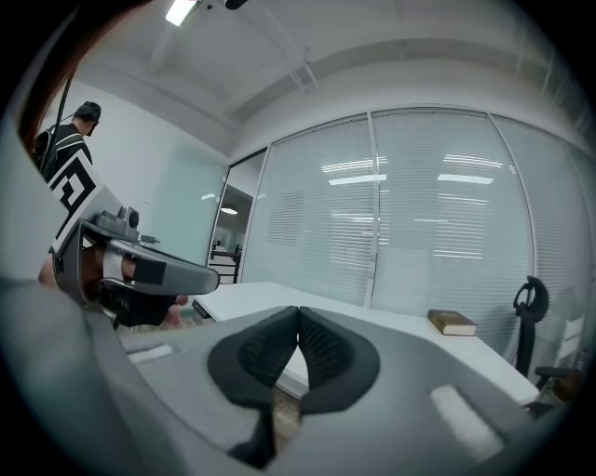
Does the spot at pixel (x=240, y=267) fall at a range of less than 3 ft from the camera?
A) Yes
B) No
B
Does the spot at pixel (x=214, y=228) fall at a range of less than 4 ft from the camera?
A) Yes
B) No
B
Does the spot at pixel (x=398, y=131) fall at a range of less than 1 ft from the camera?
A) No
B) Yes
A
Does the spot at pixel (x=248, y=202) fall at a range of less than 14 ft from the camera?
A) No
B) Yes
B
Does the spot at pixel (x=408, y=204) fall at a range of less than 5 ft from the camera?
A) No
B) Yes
B
